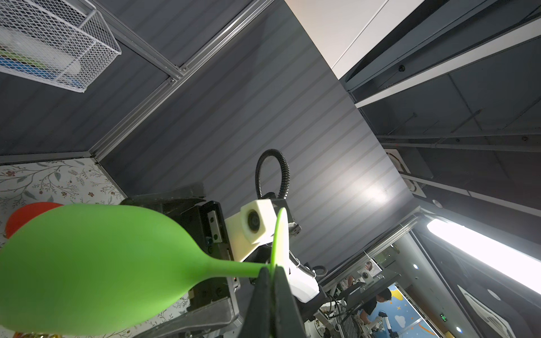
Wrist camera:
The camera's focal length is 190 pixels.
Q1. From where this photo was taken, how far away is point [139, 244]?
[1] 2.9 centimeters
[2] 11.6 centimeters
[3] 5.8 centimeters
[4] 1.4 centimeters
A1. 2

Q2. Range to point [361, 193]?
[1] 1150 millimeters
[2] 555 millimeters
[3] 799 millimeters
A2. 3

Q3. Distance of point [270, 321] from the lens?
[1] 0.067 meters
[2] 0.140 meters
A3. 1

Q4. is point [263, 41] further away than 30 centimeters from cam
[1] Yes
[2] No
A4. 1

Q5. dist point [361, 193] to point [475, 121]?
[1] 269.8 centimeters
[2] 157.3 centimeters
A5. 1

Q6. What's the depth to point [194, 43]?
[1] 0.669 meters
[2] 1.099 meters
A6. 1

